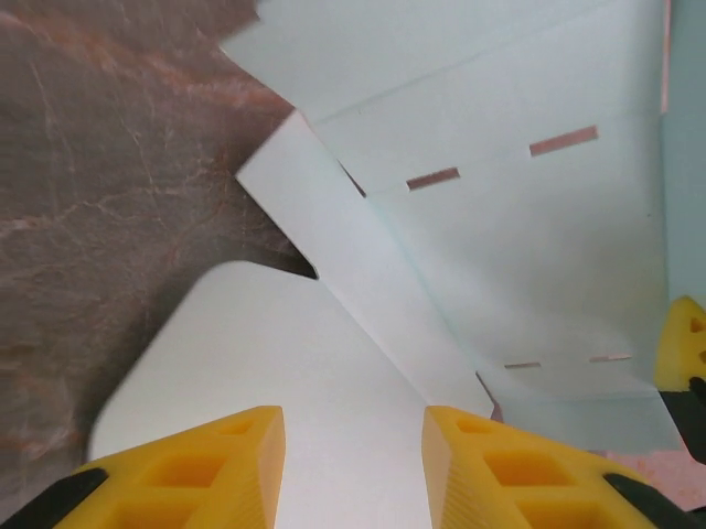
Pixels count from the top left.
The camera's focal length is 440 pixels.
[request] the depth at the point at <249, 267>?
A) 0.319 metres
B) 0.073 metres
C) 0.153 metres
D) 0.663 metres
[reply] C) 0.153 metres
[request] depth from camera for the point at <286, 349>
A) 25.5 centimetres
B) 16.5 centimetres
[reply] B) 16.5 centimetres
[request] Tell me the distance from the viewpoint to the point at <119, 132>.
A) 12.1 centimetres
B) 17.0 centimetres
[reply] A) 12.1 centimetres
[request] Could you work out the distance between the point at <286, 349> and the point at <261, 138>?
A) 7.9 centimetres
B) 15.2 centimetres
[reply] A) 7.9 centimetres
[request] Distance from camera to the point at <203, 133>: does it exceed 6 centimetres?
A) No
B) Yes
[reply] B) Yes
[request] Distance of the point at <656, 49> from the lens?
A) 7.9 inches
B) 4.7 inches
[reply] B) 4.7 inches
